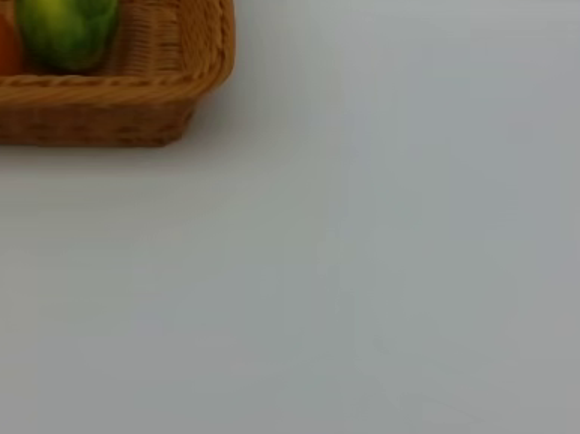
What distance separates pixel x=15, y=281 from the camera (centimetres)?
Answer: 46.5
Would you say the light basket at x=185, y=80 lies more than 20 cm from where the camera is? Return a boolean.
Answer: True
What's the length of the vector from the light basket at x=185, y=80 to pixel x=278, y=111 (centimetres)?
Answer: 9.1
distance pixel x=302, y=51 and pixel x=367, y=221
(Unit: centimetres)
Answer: 15.4
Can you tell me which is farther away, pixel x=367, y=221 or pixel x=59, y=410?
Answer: pixel x=367, y=221
